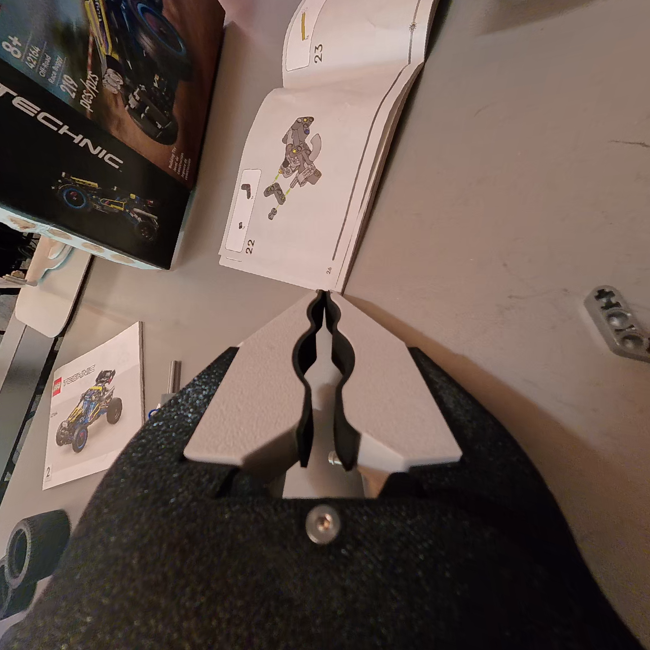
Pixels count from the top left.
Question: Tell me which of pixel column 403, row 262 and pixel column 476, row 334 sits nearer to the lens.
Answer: pixel column 476, row 334

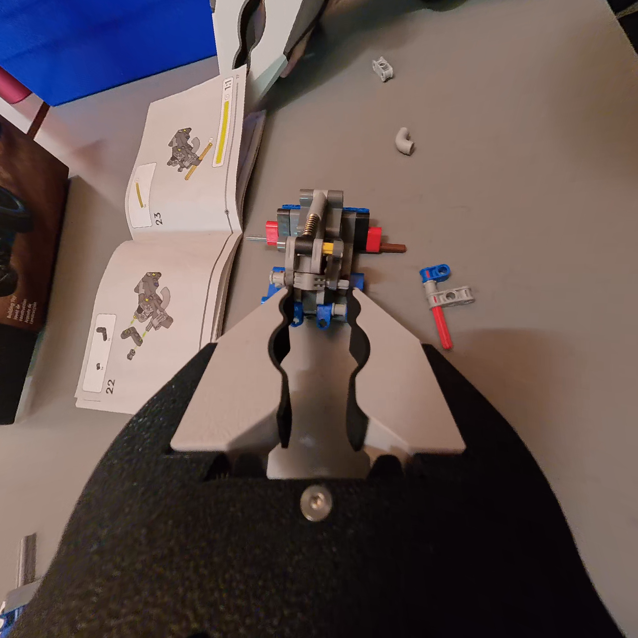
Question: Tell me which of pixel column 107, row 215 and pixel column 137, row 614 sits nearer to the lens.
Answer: pixel column 137, row 614

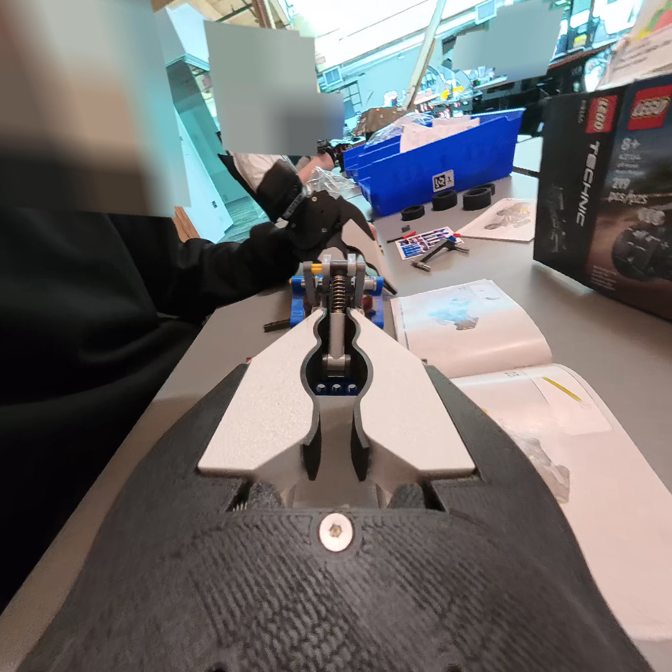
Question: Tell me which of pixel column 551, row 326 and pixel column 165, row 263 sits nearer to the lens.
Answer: pixel column 551, row 326

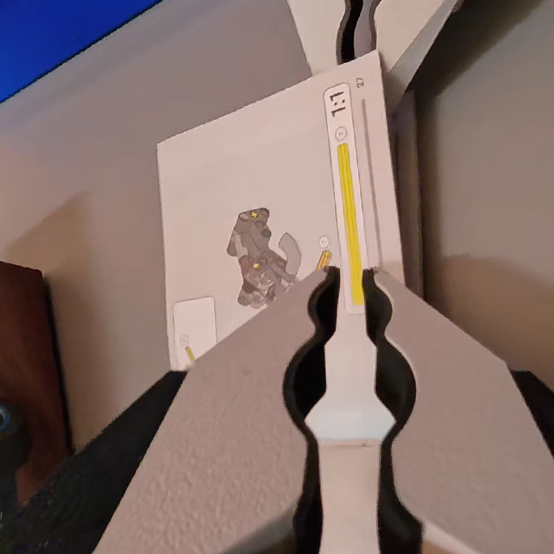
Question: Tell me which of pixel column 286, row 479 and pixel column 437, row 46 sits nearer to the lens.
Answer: pixel column 286, row 479

